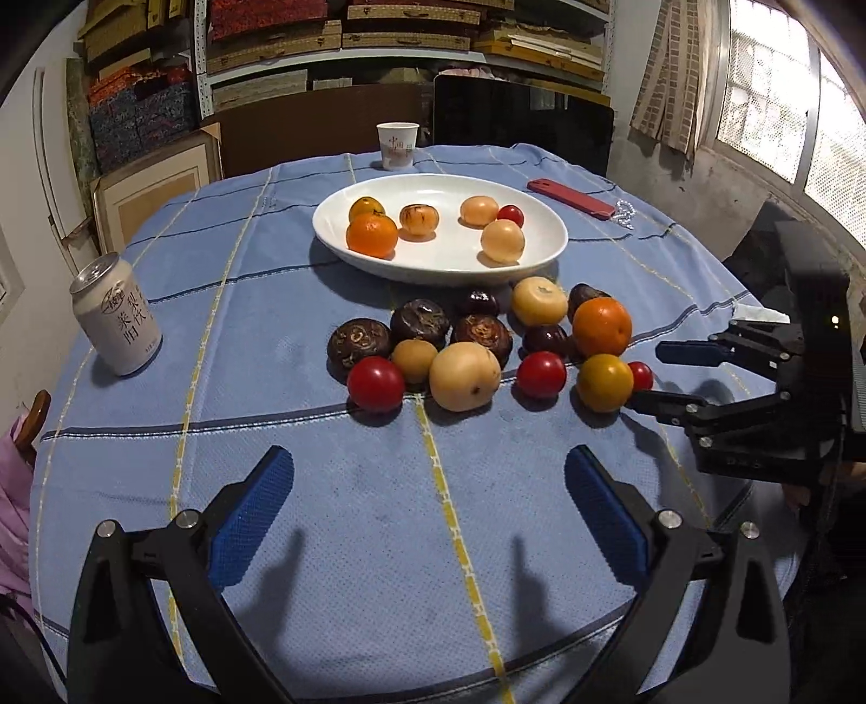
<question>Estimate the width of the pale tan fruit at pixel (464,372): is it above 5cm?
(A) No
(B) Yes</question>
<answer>(A) No</answer>
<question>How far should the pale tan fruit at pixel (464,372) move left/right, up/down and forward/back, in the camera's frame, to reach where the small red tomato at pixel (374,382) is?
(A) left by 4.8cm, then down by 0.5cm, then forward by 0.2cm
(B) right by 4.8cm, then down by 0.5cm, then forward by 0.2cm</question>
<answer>(A) left by 4.8cm, then down by 0.5cm, then forward by 0.2cm</answer>
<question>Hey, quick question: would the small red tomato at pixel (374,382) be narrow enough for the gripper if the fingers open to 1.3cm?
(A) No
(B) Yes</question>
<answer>(A) No</answer>
